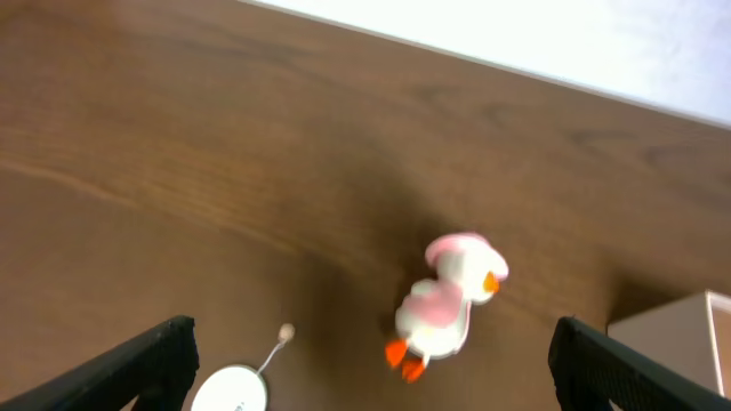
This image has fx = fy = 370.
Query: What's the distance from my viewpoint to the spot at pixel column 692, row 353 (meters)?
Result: That's 0.243 meters.
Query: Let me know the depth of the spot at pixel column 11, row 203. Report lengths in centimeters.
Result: About 33.3 centimeters from the camera.
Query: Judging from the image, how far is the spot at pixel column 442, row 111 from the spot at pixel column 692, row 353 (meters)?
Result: Roughly 0.326 meters in a straight line.
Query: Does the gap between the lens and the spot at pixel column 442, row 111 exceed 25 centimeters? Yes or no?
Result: Yes
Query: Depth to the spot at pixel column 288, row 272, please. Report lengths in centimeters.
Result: Around 32.8 centimeters.
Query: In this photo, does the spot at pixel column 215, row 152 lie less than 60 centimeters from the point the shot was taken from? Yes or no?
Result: Yes
